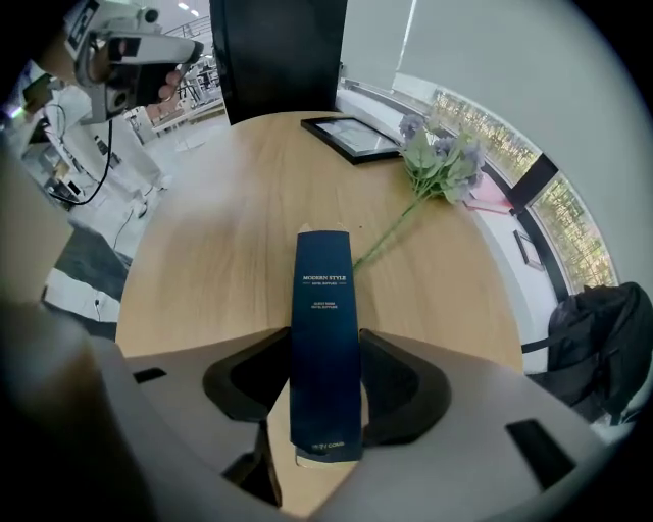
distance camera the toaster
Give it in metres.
Toaster not found.
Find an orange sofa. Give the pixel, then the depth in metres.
Orange sofa not found.
